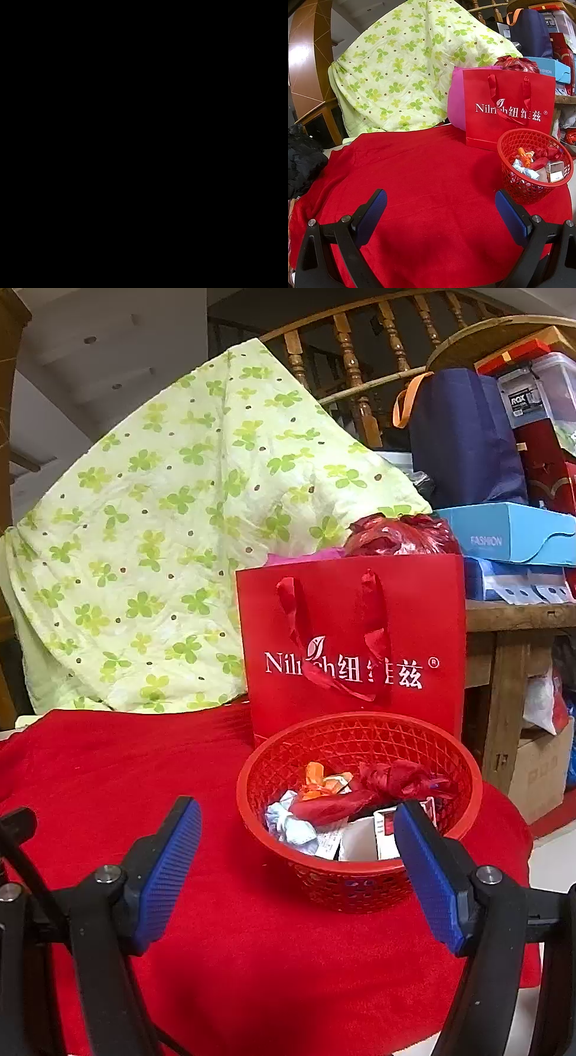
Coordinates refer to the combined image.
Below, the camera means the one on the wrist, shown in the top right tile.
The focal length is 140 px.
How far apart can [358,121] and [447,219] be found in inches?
42.94

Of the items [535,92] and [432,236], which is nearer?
[432,236]

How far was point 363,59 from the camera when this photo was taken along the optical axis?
0.887 metres

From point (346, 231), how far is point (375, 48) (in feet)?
4.141

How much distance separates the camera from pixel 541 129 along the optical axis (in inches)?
14.47

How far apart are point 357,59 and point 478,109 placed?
1.089 meters

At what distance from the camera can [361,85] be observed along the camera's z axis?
947 mm

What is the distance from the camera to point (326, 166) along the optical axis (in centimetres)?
66.2

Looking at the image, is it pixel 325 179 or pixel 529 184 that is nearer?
pixel 529 184

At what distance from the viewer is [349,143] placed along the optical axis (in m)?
0.811

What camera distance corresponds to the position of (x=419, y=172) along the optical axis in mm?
524

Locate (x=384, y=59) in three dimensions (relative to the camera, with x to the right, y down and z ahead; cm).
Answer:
(-40.1, -70.0, 92.1)

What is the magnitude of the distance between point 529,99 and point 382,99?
1004 mm

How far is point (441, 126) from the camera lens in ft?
2.922

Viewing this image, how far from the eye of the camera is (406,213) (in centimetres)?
36.1

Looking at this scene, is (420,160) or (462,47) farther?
(462,47)

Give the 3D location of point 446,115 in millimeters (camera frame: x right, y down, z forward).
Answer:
(106, -221, 1036)
